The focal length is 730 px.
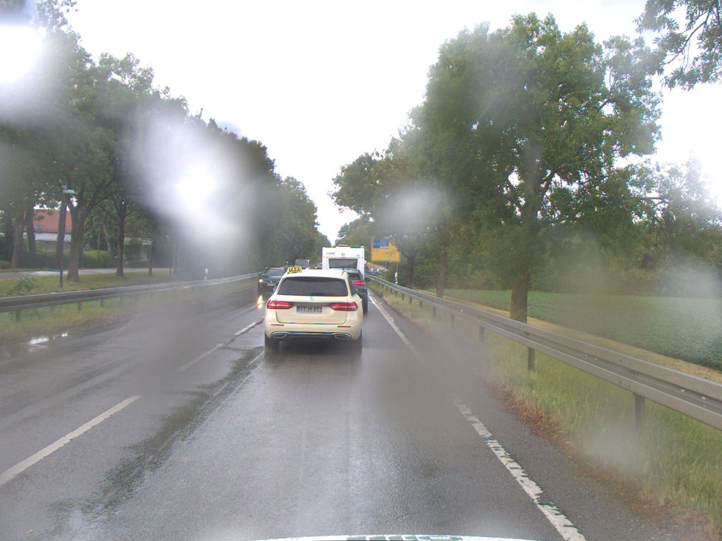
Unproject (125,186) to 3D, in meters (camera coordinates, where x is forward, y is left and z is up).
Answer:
(46.58, 15.02, 5.12)

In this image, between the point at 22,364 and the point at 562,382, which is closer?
the point at 562,382

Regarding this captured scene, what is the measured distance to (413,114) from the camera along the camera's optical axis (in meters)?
22.3

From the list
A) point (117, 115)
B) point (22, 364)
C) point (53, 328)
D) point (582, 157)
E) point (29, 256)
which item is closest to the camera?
point (22, 364)

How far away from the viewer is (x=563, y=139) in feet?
63.8

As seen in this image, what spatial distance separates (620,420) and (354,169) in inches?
2224

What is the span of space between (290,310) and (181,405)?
4803mm

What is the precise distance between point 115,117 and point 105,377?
3353cm

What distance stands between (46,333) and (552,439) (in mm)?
12729

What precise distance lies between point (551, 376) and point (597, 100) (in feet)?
47.2

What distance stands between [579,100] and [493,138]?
3511 millimetres

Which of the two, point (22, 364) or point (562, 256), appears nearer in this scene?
point (22, 364)

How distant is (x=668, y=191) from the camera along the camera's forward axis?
20.5 meters

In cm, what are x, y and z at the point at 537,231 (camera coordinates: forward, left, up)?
(2090, -508, 106)

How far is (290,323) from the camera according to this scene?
41.9 ft

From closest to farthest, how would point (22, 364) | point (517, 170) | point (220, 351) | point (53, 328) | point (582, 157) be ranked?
point (22, 364) < point (220, 351) < point (53, 328) < point (582, 157) < point (517, 170)

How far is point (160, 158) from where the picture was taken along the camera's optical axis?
44174mm

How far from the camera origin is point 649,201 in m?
19.4

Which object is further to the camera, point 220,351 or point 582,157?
point 582,157

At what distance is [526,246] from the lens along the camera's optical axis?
816 inches

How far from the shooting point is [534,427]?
715cm

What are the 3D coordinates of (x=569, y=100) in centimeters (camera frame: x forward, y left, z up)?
(2121, -608, 473)

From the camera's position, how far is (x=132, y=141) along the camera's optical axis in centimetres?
4063
